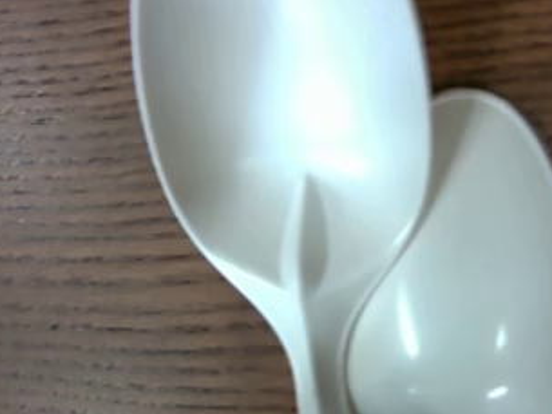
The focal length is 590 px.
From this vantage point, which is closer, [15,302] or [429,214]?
[429,214]

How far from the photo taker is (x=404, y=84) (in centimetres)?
7.7

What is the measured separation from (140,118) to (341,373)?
0.160 feet

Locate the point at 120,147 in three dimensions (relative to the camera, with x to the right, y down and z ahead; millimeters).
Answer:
(-23, -9, 94)

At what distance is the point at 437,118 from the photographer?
0.261 feet

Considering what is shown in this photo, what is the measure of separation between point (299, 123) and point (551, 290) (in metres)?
0.044

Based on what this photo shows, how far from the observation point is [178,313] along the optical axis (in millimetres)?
98

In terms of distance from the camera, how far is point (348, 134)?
0.263 ft

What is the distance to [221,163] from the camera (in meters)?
0.084

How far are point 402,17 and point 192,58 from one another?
0.028m

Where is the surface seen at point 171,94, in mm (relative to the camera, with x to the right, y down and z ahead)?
(-14, -15, 84)

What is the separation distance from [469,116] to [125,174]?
0.052 meters

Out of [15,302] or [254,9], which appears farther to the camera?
[15,302]

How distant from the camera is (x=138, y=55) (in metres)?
0.084

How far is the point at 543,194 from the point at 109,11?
0.222 feet

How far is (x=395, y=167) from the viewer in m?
0.080

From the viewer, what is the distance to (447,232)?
0.267 ft

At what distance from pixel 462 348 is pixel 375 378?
0.55 inches

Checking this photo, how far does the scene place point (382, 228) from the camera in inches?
3.21

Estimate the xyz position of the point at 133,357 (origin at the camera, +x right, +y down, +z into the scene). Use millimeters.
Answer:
(-24, 25, 101)
